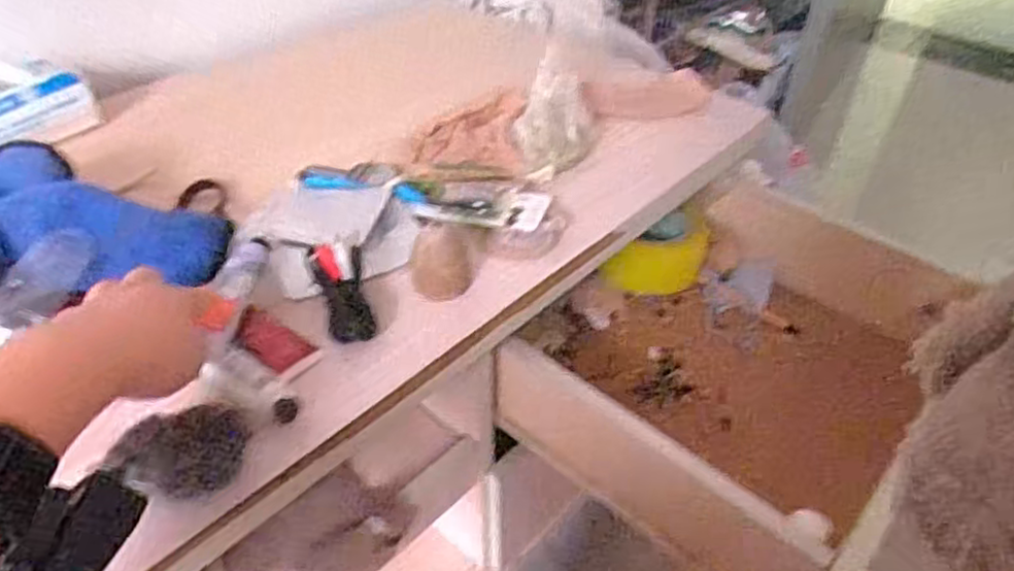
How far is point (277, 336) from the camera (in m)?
0.475
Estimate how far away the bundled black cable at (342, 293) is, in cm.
51.6
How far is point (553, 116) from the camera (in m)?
0.637
